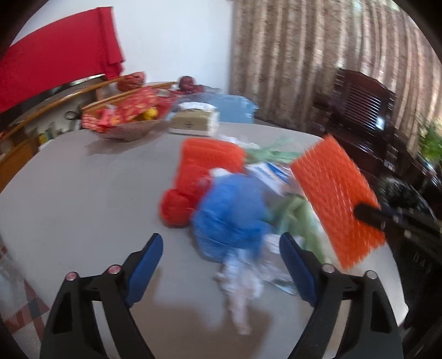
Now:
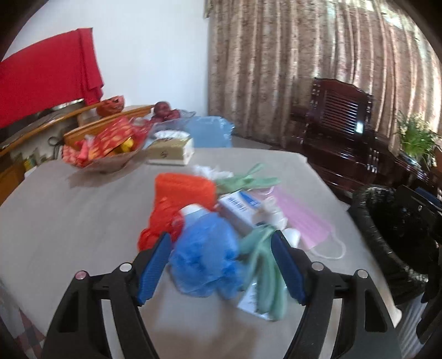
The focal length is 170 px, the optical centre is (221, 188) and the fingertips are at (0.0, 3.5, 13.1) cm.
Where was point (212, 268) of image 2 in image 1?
[239, 225]
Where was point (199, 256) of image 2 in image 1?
[227, 214]
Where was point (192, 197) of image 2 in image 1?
[220, 162]
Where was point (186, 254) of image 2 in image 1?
[214, 211]
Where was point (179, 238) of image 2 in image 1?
[207, 195]
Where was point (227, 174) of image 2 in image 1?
[254, 146]
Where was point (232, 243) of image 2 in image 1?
[261, 205]
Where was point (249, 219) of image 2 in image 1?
[276, 188]
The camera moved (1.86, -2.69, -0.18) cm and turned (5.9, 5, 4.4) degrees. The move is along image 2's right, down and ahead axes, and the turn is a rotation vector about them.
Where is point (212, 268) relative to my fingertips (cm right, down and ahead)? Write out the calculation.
Match in image 1: (239, 225)
Lens distortion: too large to triangulate
Depth by eye ~ 15.5 cm
Right of the camera ~ -0.9 cm
Down from the camera ~ 7.9 cm
Offset = (right, down, depth) - fingertips = (-0.9, 7.9, 15.5) - (0.0, 3.5, 13.1) = (-0.9, 4.4, 2.4) cm
Between the fingers? no
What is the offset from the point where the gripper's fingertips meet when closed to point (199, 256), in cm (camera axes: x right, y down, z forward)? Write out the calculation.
Match in image 1: (227, 214)
Lens distortion: too large to triangulate
Depth by eye ~ 16.3 cm
Right of the camera ~ -2.2 cm
Down from the camera ~ 7.1 cm
Offset = (right, down, depth) - fingertips = (-2.2, 7.1, 16.3) - (0.0, 3.5, 13.1) = (-2.2, 3.6, 3.2) cm
Between the fingers? no
